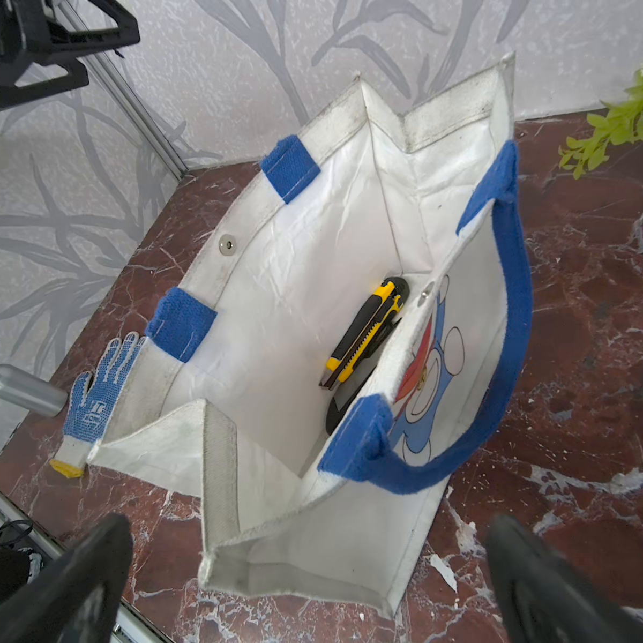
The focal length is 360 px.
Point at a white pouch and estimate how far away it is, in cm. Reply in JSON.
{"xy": [419, 175], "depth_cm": 27.2}
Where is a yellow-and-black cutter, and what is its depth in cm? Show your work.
Pixel: (369, 329)
Edge pixels: (329, 388), (402, 278)
Size in pixels = √((402 - 329)² + (388 - 278)²) = 132 px
Physical size ≈ 15.1 cm
Depth = focal length · physical size / size in pixels = 360 · 15.1 / 132 = 41.2 cm
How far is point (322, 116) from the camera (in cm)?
27.9
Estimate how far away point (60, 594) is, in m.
0.069
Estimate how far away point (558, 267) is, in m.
0.390
